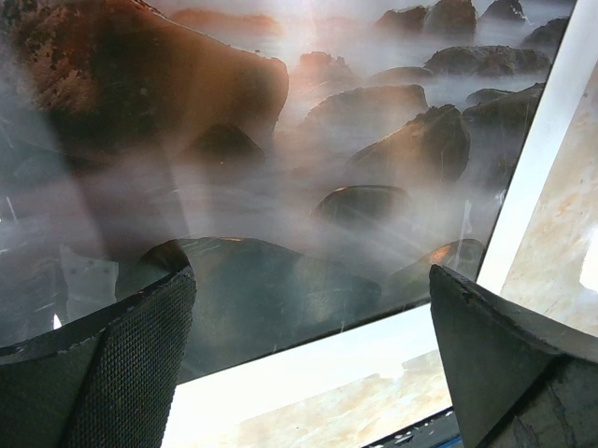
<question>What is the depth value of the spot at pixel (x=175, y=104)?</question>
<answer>The depth is 0.116 m.</answer>
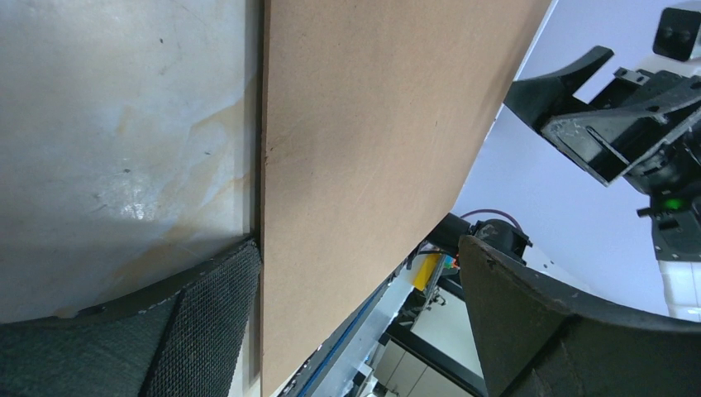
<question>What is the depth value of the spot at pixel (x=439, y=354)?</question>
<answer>The depth is 4.073 m.</answer>
